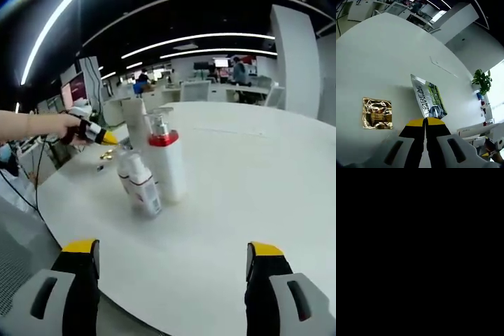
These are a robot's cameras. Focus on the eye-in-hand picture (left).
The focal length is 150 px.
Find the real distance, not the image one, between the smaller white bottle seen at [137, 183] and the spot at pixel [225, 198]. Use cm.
16.2 cm
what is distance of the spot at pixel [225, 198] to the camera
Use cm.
25.4 cm
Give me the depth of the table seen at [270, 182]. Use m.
0.263 m
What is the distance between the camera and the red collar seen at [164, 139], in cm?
20.1 cm
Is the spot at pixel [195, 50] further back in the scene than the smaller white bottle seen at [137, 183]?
yep
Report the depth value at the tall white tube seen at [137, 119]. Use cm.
21.1 cm
